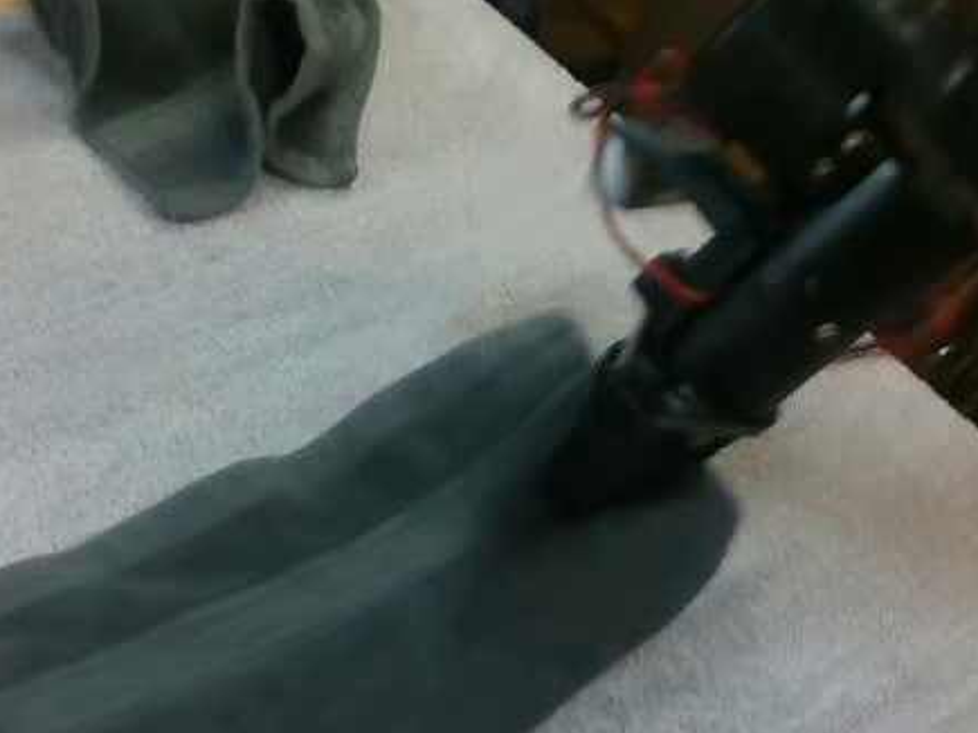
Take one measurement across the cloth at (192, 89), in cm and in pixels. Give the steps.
True size ≈ 12.5 cm
Endpoints: (77, 89), (367, 89)
Apparent size = 367 - 77 = 290 px
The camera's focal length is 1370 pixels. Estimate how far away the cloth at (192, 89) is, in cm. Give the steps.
Depth = focal length * true size / apparent size = 1370 * 12.5 / 290 = 59.1 cm
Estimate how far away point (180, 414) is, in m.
0.521
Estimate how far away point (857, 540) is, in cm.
60.6
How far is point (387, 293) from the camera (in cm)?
60.1
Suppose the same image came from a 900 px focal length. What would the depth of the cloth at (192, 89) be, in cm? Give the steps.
Depth = focal length * true size / apparent size = 900 * 12.5 / 290 = 38.8 cm
